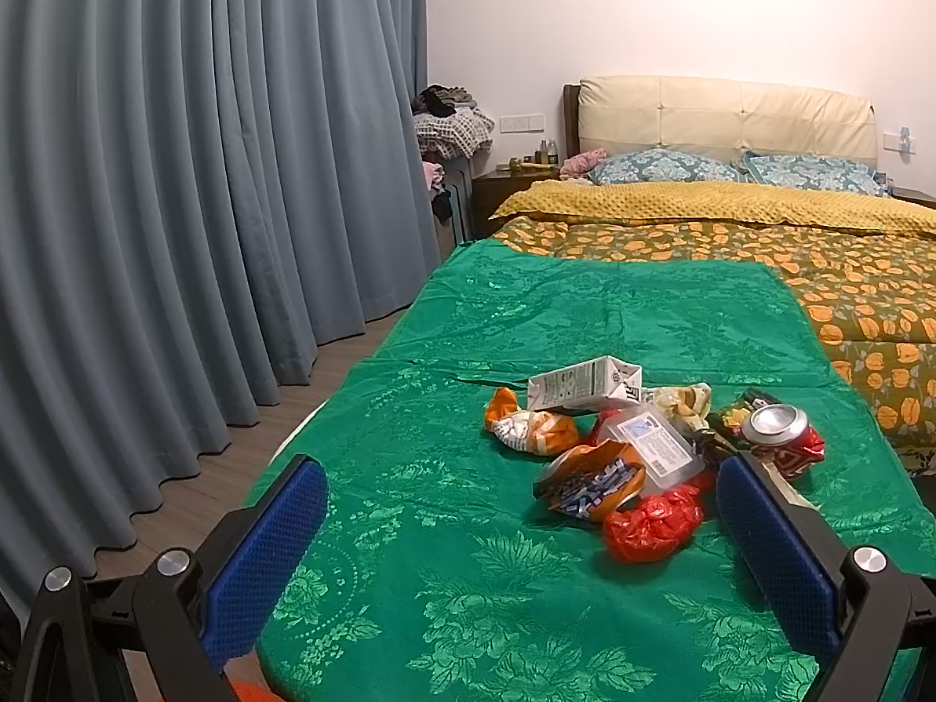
The white carton @ (603, 383) width?
(a) 2.5 centimeters (b) 4.5 centimeters
b
Can you estimate how far the white carton @ (603, 383) is from the green cloth @ (446, 623)?
(a) 37.9 centimeters (b) 24.1 centimeters (c) 59.6 centimeters (d) 93.8 centimeters
b
Which is the more distant of the white carton @ (603, 383) and the green cloth?
(a) the green cloth (b) the white carton
b
